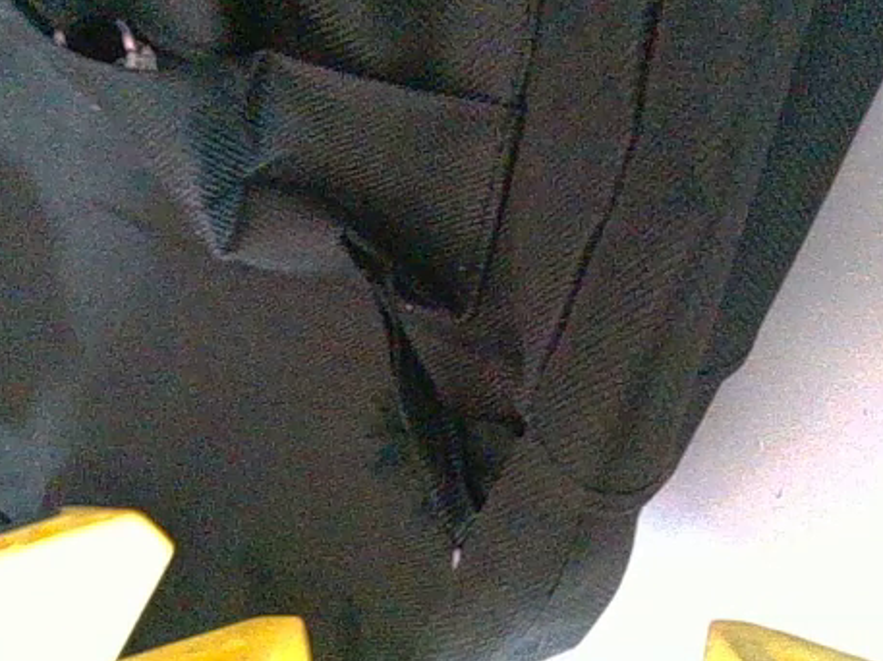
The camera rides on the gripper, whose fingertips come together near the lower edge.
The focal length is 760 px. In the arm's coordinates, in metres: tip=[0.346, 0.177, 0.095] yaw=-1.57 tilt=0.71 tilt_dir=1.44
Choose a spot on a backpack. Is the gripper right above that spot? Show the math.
Backpack: pixel (371, 242)
Where the gripper would land: (763, 443)
Error right in the picture: about -0.065 m
Error up in the picture: about 0.037 m
Picture right, in the arm's axes = (cos(yaw), sin(yaw)) = (cos(-1.57), sin(-1.57)) = (0.001, -1.000)
Picture up, in the arm's axes = (-sin(yaw), cos(yaw)) = (1.000, 0.001)
Move = error right * picture right + error up * picture up = -0.065 * (0.001, -1.000) + 0.037 * (1.000, 0.001) = (0.037, 0.065) m
New position = tip + move = (0.346, 0.177) + (0.037, 0.065) = (0.383, 0.242) m
Length of the move = sqrt(0.037^2 + 0.065^2) = 0.075 m
Lined up (within 0.02 m)? 0.075 >= 0.02, so no
